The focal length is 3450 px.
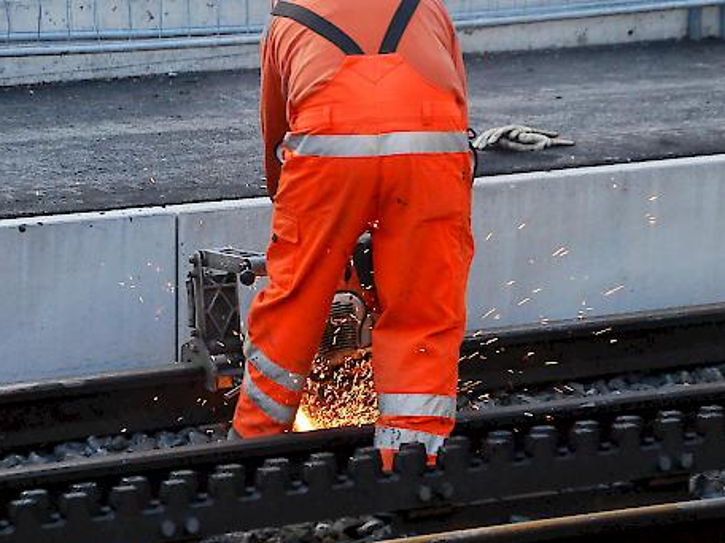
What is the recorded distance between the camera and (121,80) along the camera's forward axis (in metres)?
21.5

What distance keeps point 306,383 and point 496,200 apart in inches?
116

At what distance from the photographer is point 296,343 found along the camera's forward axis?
35.9 feet

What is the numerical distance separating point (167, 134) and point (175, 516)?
7.77 metres

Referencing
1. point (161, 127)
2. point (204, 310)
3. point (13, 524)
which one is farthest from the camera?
point (161, 127)

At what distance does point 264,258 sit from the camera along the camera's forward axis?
1183cm

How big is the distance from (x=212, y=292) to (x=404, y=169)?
6.36 feet

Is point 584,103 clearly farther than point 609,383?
Yes

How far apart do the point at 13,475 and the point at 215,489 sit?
2.50 ft

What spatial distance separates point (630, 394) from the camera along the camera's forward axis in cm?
1222

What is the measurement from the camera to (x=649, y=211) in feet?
50.2

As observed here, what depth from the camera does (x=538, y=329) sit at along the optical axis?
13.8 m

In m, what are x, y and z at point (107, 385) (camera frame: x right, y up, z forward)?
(-0.94, -0.42, 12.66)

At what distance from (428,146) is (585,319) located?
3664mm

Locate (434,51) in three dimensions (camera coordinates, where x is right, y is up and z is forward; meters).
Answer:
(0.23, 0.69, 10.78)

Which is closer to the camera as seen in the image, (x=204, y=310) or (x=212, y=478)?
(x=212, y=478)

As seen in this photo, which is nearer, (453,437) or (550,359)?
(453,437)

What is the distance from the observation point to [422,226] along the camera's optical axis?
10.6 metres

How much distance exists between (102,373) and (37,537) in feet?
9.23

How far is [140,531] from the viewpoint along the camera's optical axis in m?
10.2

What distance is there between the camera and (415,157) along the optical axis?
10.5 m

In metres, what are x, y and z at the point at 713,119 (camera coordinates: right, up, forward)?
(1.81, 0.79, 17.88)

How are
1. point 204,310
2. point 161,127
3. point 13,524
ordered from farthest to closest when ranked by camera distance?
point 161,127 → point 204,310 → point 13,524
